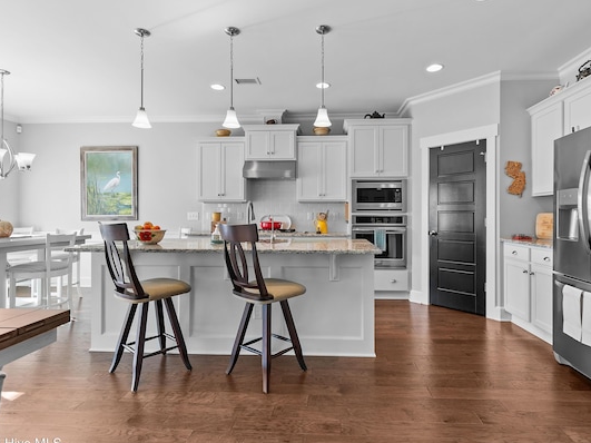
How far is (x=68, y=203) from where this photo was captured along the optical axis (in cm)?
636

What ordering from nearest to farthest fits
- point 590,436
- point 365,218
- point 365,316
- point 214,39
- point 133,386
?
point 590,436
point 133,386
point 365,316
point 214,39
point 365,218

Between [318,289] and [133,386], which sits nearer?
[133,386]

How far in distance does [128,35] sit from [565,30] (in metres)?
3.79

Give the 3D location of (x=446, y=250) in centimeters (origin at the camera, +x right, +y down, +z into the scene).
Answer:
(188, 37, 466)

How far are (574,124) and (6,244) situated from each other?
5.35 metres

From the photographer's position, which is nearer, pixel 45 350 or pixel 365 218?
pixel 45 350

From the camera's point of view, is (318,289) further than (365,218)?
No

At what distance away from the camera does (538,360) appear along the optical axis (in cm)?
286

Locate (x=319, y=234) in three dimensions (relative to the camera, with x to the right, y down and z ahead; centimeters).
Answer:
(36, 18, 547)

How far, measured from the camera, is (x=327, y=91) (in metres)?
4.91

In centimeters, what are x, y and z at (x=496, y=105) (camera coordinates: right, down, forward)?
(226, -131, 422)

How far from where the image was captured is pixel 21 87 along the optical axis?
4.94 meters

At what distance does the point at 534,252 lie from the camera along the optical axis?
3395mm

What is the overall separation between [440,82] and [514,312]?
2715 mm

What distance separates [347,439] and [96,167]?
588 cm

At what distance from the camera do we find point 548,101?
3738 millimetres

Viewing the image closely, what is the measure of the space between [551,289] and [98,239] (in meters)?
6.29

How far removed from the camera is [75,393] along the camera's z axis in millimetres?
2434

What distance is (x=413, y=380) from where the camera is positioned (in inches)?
99.6

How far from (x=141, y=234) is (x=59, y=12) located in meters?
1.83

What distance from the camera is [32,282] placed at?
17.3 ft

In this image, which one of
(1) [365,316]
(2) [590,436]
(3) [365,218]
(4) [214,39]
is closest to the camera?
(2) [590,436]
